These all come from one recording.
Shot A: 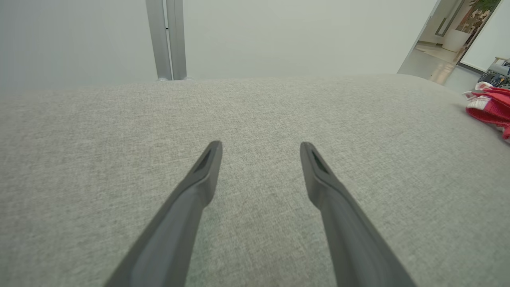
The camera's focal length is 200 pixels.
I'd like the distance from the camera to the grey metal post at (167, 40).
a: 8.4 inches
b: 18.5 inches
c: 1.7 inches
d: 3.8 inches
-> b
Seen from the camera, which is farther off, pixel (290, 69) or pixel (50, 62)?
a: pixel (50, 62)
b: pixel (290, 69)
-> b
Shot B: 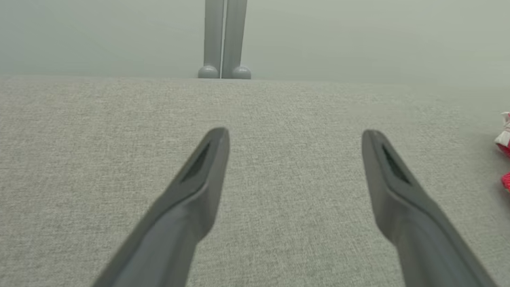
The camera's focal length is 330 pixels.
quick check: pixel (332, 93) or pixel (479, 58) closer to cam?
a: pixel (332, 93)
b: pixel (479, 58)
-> a
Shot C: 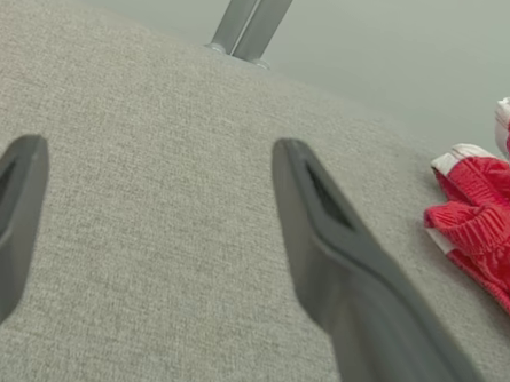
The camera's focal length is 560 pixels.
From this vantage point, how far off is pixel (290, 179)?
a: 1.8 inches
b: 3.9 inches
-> b
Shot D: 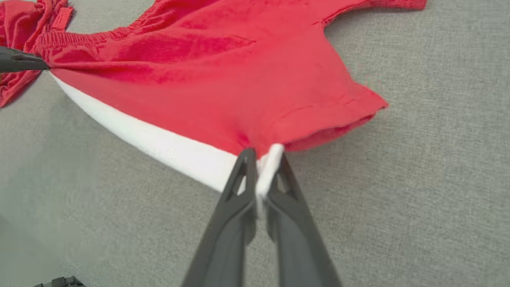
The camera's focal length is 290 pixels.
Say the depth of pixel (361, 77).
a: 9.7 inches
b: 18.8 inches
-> a
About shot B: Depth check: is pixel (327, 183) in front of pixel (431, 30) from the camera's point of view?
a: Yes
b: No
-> a
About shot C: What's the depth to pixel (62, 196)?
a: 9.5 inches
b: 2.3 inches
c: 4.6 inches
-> a
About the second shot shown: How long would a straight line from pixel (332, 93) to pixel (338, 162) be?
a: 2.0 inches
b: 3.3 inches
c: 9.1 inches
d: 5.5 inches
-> d
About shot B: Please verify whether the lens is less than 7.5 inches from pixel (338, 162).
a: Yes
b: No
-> b
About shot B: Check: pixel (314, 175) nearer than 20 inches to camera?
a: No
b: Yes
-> b
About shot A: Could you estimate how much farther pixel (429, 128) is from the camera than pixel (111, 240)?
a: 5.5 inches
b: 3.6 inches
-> a
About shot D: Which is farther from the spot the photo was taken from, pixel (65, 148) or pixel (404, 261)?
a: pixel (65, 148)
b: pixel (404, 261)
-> a
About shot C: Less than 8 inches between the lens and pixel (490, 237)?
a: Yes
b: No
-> b
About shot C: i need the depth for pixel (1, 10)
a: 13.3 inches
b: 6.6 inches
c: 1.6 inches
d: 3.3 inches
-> a
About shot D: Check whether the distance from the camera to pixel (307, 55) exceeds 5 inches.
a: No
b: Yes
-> b
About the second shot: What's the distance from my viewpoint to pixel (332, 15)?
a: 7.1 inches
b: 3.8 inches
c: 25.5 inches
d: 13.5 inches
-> c
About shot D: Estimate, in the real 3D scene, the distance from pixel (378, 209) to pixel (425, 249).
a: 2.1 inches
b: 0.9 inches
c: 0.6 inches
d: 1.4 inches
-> d
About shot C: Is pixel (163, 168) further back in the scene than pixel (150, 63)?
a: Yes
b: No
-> b
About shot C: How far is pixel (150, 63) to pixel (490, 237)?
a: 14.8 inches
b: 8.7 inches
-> b
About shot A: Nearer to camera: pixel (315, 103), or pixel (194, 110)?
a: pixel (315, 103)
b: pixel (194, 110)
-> b
